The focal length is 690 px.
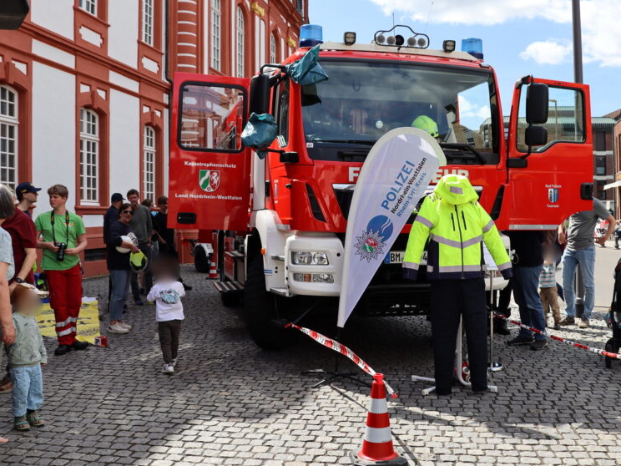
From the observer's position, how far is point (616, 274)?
6.68 m

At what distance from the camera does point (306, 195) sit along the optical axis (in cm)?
631

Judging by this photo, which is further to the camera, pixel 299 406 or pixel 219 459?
pixel 299 406

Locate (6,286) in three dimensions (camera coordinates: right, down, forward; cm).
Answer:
(-194, 34, 454)

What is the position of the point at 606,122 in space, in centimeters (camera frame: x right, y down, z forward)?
(3114, -1164, 7148)

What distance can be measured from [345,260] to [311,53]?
6.31 ft

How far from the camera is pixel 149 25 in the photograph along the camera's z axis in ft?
62.7

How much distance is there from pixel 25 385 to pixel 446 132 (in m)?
4.28

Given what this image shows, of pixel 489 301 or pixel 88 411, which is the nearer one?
pixel 88 411

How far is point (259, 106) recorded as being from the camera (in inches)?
259

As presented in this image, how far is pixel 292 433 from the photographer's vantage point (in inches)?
191

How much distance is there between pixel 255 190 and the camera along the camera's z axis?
7.91m

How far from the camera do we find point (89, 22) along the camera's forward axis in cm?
1571

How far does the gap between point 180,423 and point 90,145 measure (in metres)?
12.5

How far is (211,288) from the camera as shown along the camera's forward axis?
556 inches

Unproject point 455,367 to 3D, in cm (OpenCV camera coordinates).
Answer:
(129, 120, 616)

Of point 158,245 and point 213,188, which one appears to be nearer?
point 213,188

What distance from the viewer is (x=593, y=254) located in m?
8.83

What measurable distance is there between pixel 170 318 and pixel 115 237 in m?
2.68

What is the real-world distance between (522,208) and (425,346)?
1978mm

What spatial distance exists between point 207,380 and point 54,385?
4.35ft

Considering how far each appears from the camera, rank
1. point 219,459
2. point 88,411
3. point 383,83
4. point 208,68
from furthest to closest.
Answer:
point 208,68
point 383,83
point 88,411
point 219,459

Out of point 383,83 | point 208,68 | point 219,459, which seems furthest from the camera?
point 208,68
